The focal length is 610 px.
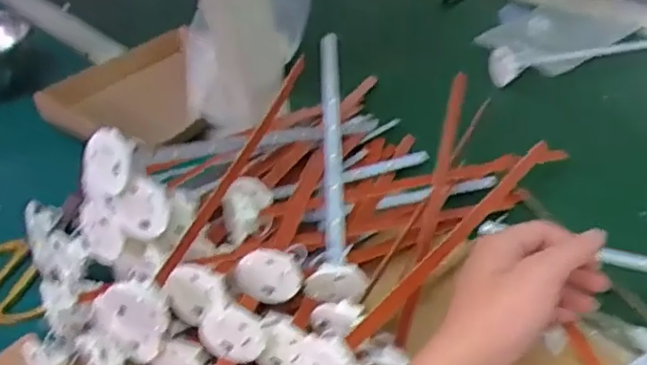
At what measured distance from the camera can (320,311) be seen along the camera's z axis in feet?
1.246

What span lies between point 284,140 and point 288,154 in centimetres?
1.6

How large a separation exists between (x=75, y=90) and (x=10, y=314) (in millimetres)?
305

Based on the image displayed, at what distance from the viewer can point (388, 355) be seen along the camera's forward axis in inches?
14.85

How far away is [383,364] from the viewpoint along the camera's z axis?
0.361 m

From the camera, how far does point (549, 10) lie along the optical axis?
77.0cm

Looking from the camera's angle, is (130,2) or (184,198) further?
(130,2)

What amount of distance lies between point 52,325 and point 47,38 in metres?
0.561

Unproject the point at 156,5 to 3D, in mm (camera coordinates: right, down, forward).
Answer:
(-326, -347, 1198)

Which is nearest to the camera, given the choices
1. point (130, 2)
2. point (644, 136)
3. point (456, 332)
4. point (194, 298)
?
point (456, 332)

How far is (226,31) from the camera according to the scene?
49.1 centimetres

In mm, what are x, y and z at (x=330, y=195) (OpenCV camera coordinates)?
(5, 9, 447)

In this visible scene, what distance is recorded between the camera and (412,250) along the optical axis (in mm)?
439

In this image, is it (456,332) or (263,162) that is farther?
(263,162)

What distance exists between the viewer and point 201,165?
0.431 m

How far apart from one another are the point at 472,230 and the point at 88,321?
276mm

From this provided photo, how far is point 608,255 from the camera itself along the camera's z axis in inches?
15.56

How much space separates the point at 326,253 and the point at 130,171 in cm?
13.9

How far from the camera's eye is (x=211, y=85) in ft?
1.871

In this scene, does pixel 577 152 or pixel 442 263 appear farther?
pixel 577 152

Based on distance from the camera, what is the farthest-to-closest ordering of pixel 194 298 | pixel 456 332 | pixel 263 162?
pixel 263 162 → pixel 194 298 → pixel 456 332

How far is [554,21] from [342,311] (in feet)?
1.771

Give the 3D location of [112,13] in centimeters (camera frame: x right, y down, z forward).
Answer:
(-36.2, -28.8, 104.8)
